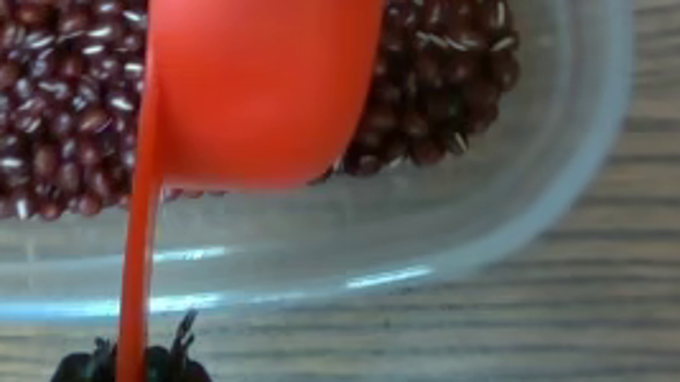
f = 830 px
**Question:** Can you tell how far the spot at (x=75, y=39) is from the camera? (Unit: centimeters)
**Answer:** I'd say 16.9 cm.

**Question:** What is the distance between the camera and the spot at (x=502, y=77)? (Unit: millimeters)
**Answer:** 169 mm or so.

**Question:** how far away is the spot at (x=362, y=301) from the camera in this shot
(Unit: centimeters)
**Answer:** It's roughly 23.2 cm from the lens.

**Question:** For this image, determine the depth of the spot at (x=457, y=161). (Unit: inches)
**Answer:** It's 7.0 in away.

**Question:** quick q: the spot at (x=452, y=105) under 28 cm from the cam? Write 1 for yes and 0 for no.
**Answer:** 1

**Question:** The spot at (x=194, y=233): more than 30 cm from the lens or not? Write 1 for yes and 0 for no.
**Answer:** 0

